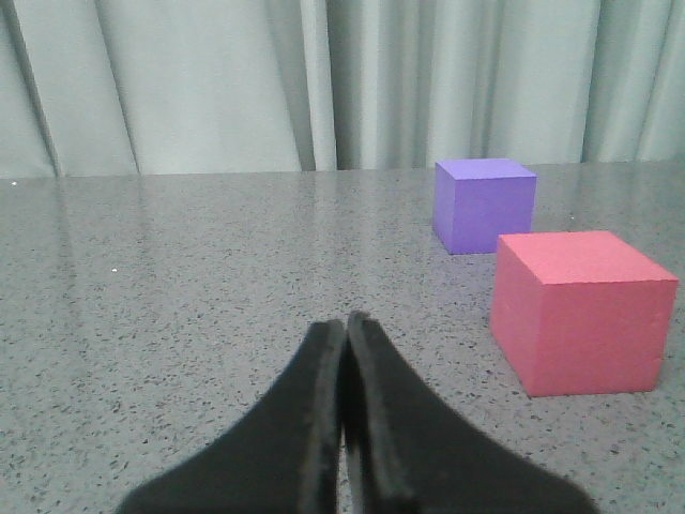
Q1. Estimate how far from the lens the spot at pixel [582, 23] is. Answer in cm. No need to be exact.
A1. 60 centimeters

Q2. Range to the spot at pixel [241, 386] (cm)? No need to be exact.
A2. 26 centimeters

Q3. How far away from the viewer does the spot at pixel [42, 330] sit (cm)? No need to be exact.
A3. 31 centimeters

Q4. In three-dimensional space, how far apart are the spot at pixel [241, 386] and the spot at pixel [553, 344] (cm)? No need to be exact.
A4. 15 centimeters

